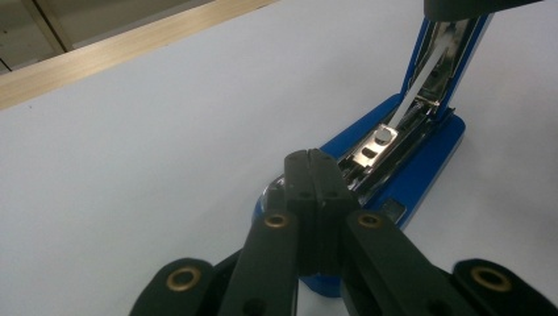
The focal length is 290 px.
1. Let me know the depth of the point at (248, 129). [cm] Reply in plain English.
The point at (248, 129) lies at roughly 18.1cm from the camera.
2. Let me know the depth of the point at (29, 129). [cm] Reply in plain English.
The point at (29, 129) lies at roughly 18.1cm from the camera.
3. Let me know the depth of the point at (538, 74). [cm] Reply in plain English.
The point at (538, 74) lies at roughly 21.8cm from the camera.
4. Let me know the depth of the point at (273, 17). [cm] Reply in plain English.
The point at (273, 17) lies at roughly 28.6cm from the camera.
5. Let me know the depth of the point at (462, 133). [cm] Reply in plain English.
The point at (462, 133) lies at roughly 16.5cm from the camera.
